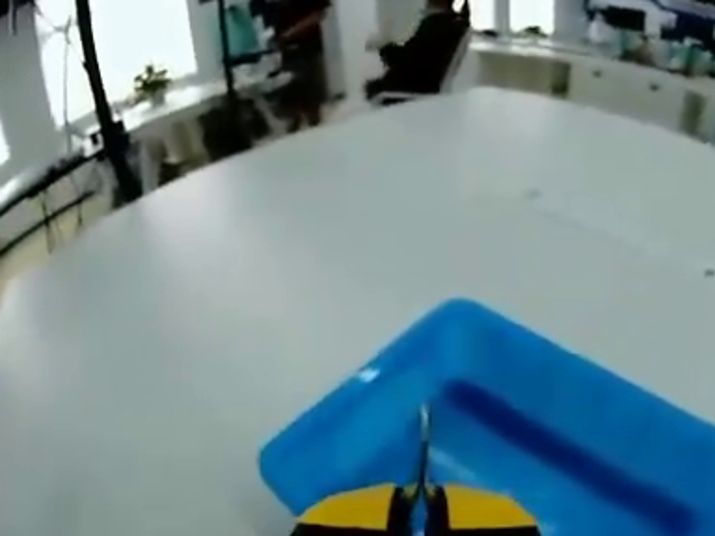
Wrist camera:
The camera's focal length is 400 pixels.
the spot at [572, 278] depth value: 268 millimeters
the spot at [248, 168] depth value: 580 millimeters
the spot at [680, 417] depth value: 107 millimeters
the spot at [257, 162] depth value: 594 millimeters
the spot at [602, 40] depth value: 3405 millimeters
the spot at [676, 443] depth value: 109 millimeters
